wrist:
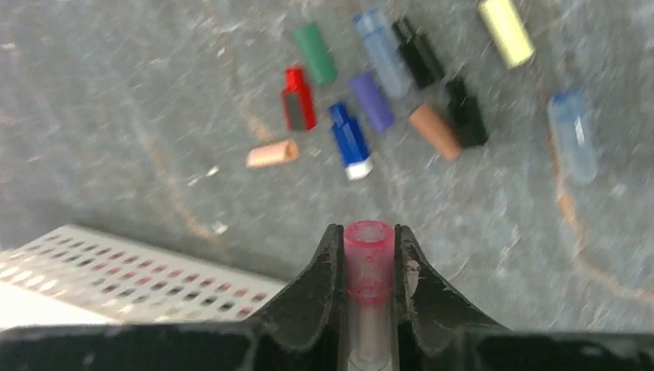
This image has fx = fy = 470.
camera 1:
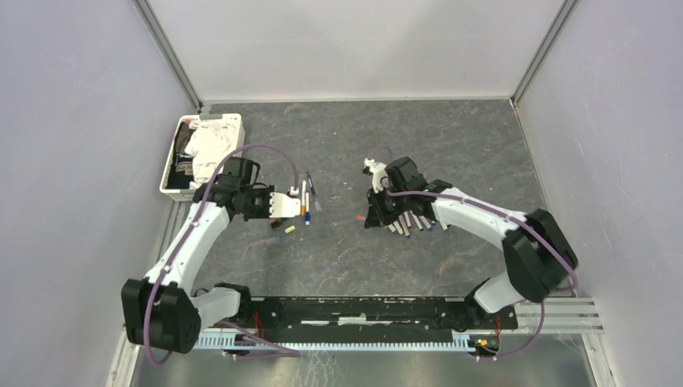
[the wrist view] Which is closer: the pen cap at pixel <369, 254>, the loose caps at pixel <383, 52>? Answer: The pen cap.
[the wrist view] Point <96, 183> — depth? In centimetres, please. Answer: 39.7 cm.
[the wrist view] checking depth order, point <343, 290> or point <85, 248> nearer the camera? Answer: Point <343, 290>.
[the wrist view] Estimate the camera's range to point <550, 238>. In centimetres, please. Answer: 23.2 cm.
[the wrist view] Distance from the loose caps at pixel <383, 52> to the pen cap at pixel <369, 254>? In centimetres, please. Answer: 13.5 cm.
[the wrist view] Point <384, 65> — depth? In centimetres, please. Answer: 22.4 cm.
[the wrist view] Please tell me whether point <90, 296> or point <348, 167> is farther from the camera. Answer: Point <90, 296>.
